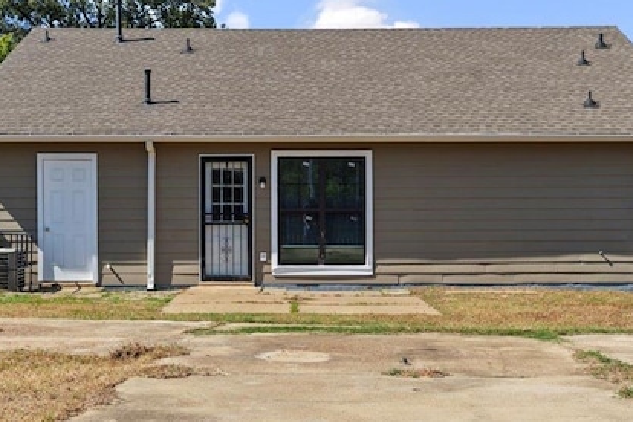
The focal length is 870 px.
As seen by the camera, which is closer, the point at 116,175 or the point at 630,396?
the point at 630,396

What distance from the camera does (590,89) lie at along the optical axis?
46.9ft

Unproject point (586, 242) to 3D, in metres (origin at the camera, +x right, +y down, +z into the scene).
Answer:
(4.15, 0.48, 13.38)

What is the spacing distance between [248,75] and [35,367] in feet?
31.2

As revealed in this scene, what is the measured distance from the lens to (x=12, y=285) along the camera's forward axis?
12929 mm

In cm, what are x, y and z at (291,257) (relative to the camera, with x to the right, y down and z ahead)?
(-39, 72, 1346)

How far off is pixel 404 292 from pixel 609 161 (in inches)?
148

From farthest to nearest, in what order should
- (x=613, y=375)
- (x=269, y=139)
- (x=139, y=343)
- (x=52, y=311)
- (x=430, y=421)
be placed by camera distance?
(x=269, y=139) → (x=52, y=311) → (x=139, y=343) → (x=613, y=375) → (x=430, y=421)

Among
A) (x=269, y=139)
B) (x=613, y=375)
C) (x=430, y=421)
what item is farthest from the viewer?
(x=269, y=139)

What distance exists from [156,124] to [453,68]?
5.39 metres

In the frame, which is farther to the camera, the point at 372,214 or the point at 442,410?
the point at 372,214

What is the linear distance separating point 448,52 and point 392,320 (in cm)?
767

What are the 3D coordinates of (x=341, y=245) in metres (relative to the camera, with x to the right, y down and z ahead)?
(0.39, 0.53, 13.46)

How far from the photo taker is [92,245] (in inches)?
528

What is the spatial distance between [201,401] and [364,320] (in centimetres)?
477

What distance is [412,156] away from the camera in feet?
43.9

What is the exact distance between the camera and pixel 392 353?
7216 millimetres

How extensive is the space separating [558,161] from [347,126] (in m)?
3.29

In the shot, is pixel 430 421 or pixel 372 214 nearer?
pixel 430 421

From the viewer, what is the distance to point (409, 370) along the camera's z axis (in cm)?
633

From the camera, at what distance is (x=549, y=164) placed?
1337cm

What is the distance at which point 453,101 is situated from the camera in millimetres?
13945

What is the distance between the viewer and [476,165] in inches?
527
